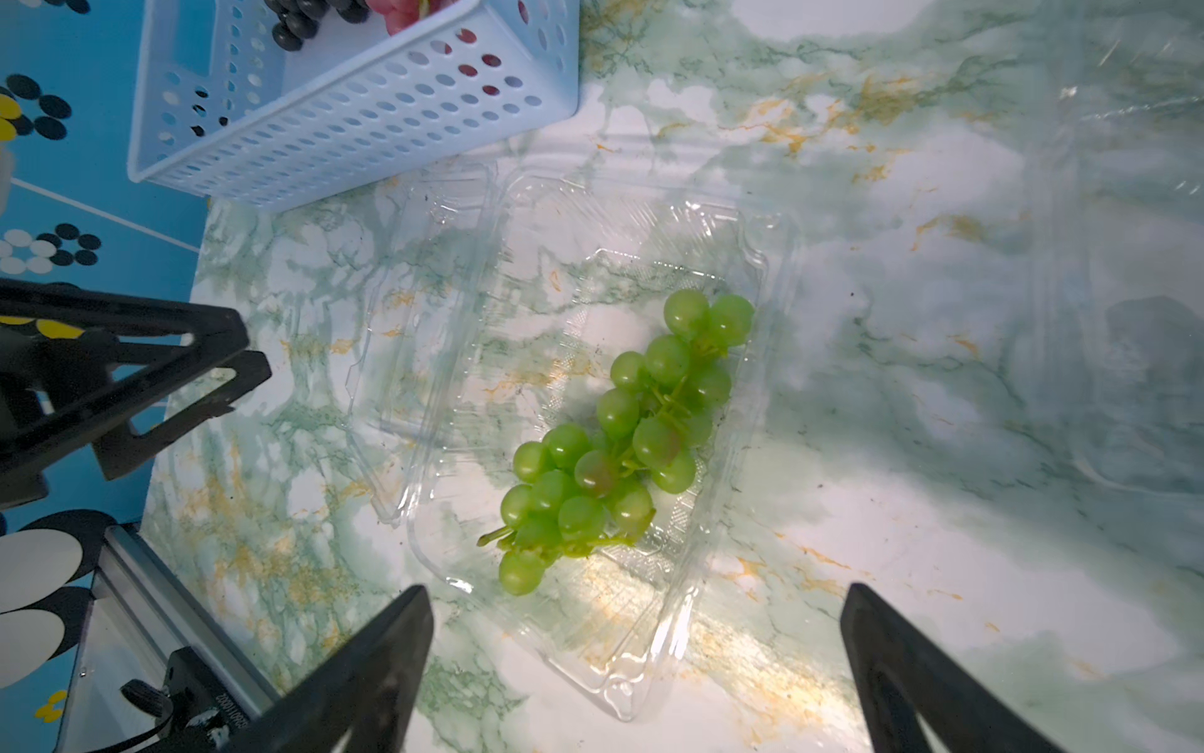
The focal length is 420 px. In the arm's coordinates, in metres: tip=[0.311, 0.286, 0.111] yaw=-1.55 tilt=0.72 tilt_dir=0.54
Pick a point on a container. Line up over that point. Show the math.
Container: pixel (265, 127)
Where the gripper would land: (717, 524)
Gap right in the picture ≈ -0.237 m
Gap up in the picture ≈ 0.196 m
Picture right, in the arm's axes = (cos(yaw), sin(yaw)) = (cos(-1.55), sin(-1.55)) = (0.021, -1.000)
Picture up, in the arm's axes = (-sin(yaw), cos(yaw)) = (1.000, 0.021)
Move = gap right × picture right + gap up × picture up = -0.237 × (0.021, -1.000) + 0.196 × (1.000, 0.021) = (0.191, 0.241) m
New position = tip + move = (0.311, 0.286) + (0.191, 0.241) = (0.502, 0.527) m
Length of the move = √(0.191² + 0.241²) = 0.308 m
Already lined up (within 0.02 m)? 0.308 ≥ 0.02, so no
